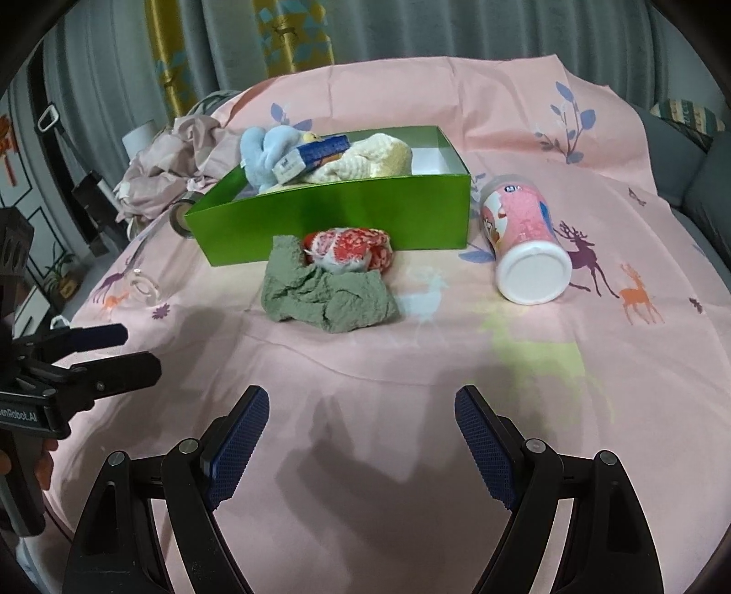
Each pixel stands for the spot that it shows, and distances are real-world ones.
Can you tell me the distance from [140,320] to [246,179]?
0.743ft

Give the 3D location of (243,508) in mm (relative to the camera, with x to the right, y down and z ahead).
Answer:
(-63, 104, 114)

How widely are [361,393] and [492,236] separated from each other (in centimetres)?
15.3

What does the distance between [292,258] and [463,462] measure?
0.16 meters

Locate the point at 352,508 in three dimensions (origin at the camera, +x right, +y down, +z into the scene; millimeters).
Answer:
(-5, 94, 112)

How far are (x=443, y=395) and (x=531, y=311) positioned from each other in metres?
0.09

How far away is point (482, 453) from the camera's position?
82 mm

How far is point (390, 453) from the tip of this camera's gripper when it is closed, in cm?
3.6

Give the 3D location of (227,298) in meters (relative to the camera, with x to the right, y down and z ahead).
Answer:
(-0.122, -0.013, 0.234)

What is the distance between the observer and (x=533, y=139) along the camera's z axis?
1.233 feet

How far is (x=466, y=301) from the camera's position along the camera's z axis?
19.0 cm

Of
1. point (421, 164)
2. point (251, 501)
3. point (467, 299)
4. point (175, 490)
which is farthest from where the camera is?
point (421, 164)

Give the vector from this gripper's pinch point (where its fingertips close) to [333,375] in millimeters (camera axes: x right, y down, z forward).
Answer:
(-19, 1, 37)

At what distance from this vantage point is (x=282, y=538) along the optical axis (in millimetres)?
102

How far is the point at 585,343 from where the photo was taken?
147mm

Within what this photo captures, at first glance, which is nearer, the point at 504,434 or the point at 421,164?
the point at 504,434

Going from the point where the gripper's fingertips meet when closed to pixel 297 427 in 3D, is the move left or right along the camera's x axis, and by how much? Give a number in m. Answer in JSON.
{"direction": "left", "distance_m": 0.038}

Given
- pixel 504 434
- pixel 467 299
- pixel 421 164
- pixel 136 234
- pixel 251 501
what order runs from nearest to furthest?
pixel 504 434 → pixel 251 501 → pixel 467 299 → pixel 421 164 → pixel 136 234

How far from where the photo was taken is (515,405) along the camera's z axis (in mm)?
133

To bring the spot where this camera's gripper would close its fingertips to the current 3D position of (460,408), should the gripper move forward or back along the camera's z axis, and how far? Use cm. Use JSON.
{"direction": "back", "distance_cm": 2.3}

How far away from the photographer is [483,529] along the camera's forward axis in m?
0.09

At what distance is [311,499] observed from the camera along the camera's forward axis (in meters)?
0.12

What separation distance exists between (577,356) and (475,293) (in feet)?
0.29

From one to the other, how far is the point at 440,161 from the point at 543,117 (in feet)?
0.91

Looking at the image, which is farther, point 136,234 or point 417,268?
point 136,234

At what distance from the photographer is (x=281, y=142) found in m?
0.26

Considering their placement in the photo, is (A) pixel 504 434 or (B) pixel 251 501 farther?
(B) pixel 251 501
